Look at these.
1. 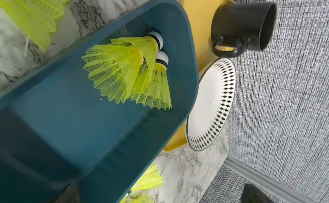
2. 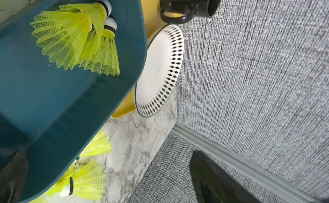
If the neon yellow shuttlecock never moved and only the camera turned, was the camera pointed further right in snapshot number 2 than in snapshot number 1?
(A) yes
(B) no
A
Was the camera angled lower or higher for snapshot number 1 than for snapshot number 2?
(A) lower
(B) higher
B
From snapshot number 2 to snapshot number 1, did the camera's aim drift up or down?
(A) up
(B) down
A
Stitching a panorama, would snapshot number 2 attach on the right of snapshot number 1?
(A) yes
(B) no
A
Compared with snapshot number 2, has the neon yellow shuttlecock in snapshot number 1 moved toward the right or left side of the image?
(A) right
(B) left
A
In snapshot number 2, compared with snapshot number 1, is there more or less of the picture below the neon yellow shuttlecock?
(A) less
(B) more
B
